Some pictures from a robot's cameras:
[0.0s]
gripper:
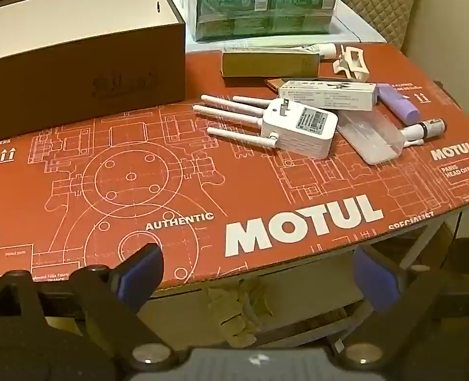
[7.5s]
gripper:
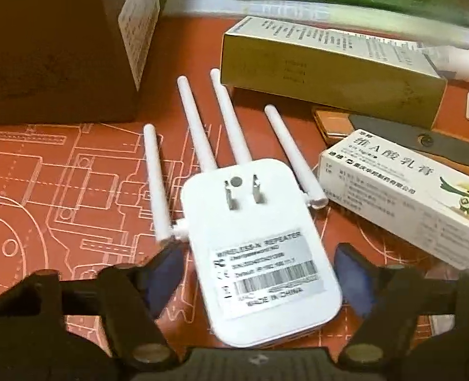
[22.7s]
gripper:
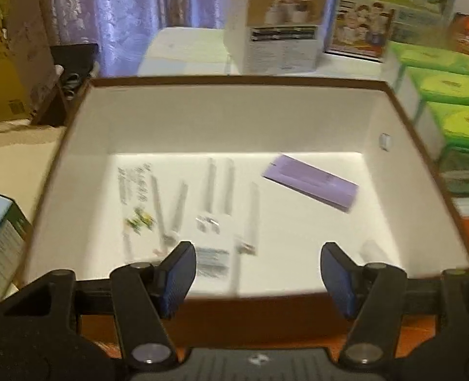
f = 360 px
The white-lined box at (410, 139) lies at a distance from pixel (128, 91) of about 12 inches.
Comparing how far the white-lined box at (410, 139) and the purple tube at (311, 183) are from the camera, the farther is the purple tube.
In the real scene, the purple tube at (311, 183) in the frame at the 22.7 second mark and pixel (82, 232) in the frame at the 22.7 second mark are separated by 10 inches, point to point.
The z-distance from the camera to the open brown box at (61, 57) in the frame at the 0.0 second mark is 15 inches.
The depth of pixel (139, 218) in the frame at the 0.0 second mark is 14 inches.
